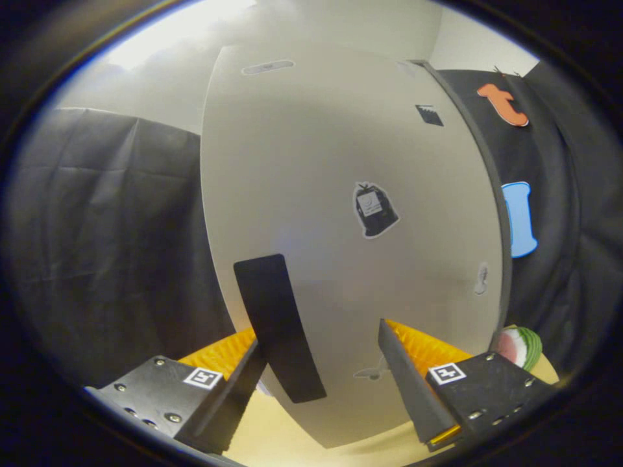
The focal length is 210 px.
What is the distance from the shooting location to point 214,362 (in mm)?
78

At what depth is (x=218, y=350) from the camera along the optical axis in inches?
3.57

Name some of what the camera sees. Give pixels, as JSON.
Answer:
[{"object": "long black handle strip", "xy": [275, 318]}, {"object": "pale shoe cabinet door", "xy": [347, 150]}]

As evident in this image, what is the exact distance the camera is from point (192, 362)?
2.85 inches

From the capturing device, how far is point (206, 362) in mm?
76

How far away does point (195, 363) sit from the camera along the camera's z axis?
7.2 centimetres
